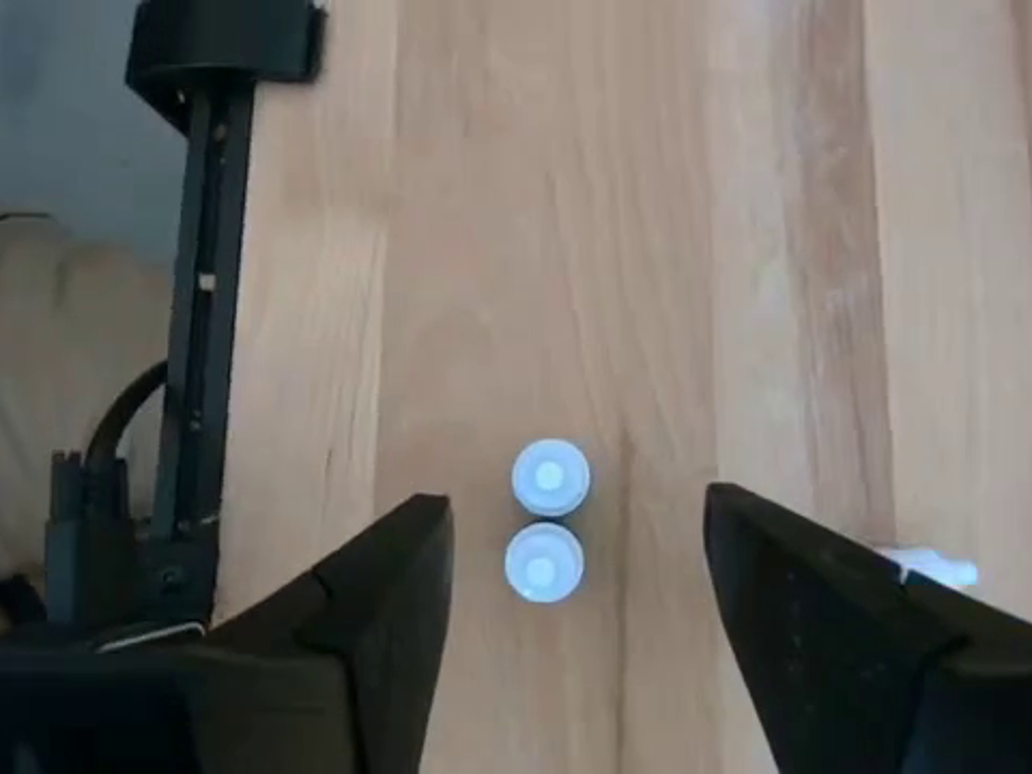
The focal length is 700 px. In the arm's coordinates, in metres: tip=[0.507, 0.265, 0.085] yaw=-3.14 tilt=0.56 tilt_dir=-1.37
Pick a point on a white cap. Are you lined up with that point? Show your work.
White cap: pixel (551, 480)
Spot straight below the gripper: (590, 511)
Offset right in the picture ≈ -0.008 m
Offset up in the picture ≈ 0.006 m
Picture right, in the arm's axes = (cos(yaw), sin(yaw)) = (cos(-3.14), sin(-3.14)) = (-1.000, -0.002)
Picture up, in the arm's axes = (-sin(yaw), cos(yaw)) = (0.002, -1.000)
Move = offset right * picture right + offset up * picture up = -0.008 * (-1.000, -0.002) + 0.006 * (0.002, -1.000) = (0.008, -0.006) m
Goal = tip + move = (0.507, 0.265) + (0.008, -0.006) = (0.515, 0.259) m
Length of the move = sqrt(0.008^2 + (-0.006)^2) = 0.010 m
Lined up (within 0.02 m)? 0.010 < 0.02, so yes
